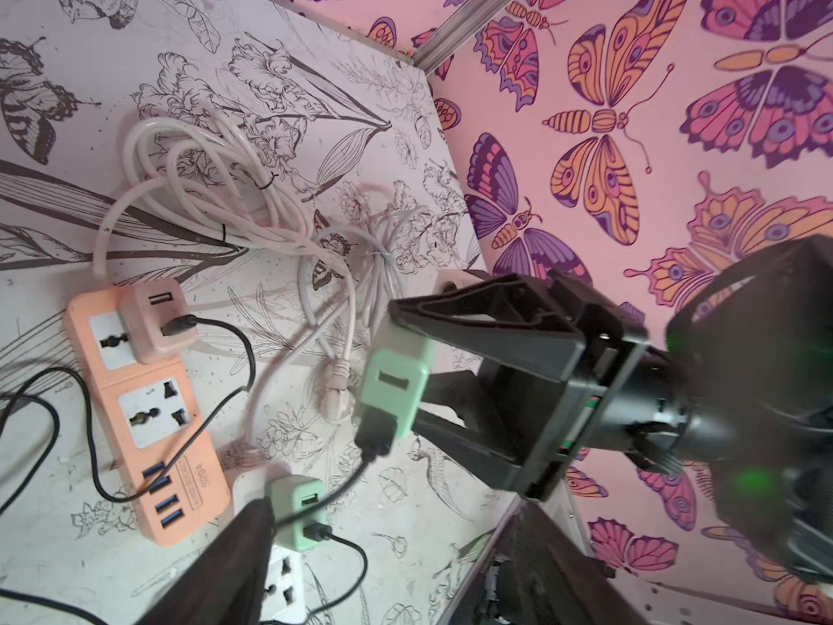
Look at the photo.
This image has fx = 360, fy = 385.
(1) to reach the small black connector at (x=318, y=532) the gripper should move how much each direction in its frame
Solution: Looks like 5.2 cm left, 13.9 cm down and 9.1 cm forward.
(2) How far would my fingertips travel in a straight line to get to the orange power strip at (x=149, y=413)?
Solution: 21.3 cm.
(3) Is the white power strip at (x=286, y=573) higher or lower than the gripper's aim point in the wrist camera, and by what distance?
Solution: A correction of 19.8 cm down.
(4) Do we move right or left to line up with the white power strip at (x=286, y=573)?
Solution: Left for the white power strip at (x=286, y=573).
(5) Along the gripper's axis, how far is the white power strip at (x=286, y=573) ahead of the jaws?
Solution: 10.1 cm along the approach axis.
